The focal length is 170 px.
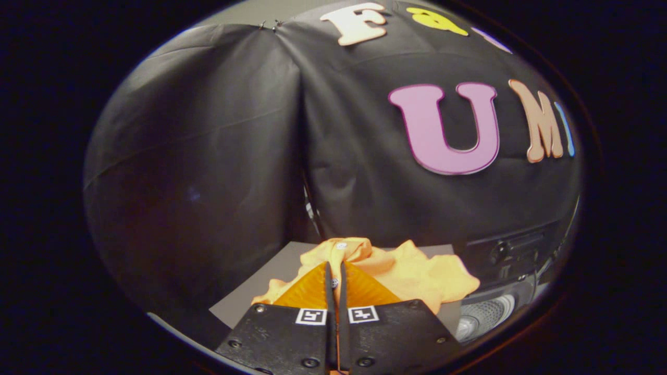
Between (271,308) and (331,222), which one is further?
(331,222)

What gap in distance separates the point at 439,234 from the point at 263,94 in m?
0.755

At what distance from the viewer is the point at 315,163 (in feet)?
1.722

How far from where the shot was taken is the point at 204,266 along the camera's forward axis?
29.2cm

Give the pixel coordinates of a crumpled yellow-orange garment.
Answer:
(412, 273)

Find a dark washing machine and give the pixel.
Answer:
(513,255)

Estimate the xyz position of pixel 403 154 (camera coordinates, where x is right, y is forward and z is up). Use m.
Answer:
(0.189, 0.453, 0.131)

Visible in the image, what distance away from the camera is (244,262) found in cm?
38.8

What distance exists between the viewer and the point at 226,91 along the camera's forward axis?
0.297 m

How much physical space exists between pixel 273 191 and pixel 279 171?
65 millimetres

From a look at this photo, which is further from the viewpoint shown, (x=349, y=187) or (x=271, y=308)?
(x=349, y=187)

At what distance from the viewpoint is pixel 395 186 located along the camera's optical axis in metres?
0.507

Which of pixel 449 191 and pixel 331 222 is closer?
pixel 449 191

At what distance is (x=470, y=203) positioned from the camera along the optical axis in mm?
407

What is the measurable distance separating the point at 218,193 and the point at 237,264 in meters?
0.226

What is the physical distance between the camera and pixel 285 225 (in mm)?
480

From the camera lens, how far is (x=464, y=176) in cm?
38.4

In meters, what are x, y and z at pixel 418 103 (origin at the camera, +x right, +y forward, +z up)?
(0.213, 0.352, 0.275)

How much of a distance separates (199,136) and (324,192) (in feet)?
1.381
